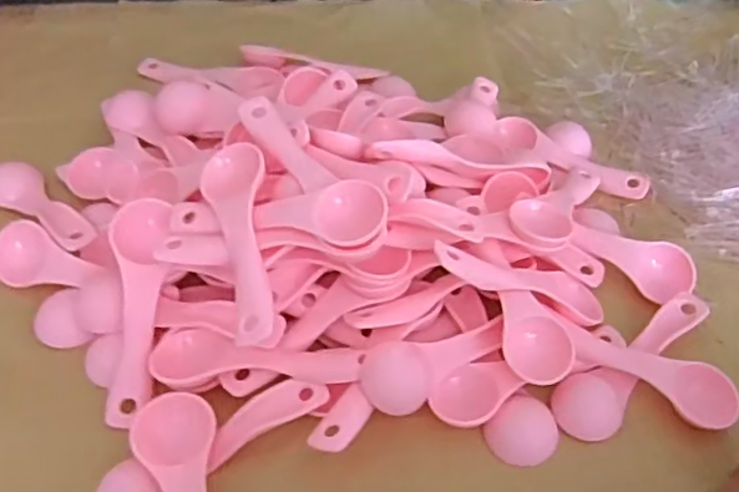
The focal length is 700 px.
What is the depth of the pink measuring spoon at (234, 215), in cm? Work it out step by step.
Opposite edges: (230, 144), (244, 344)
Real span across the line of sight ~ 9.9 cm
Apparent span = sqrt((244 - 230)**2 + (344 - 144)**2) = 200 px
Depth = focal length * real span / apparent span = 700 * 9.9 / 200 = 34.6 cm
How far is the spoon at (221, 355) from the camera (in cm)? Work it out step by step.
Opposite edges: (149, 358), (361, 358)
Real span across the line of sight ~ 10.4 cm
Apparent span = 361 - 149 = 212 px
Depth = focal length * real span / apparent span = 700 * 10.4 / 212 = 34.3 cm
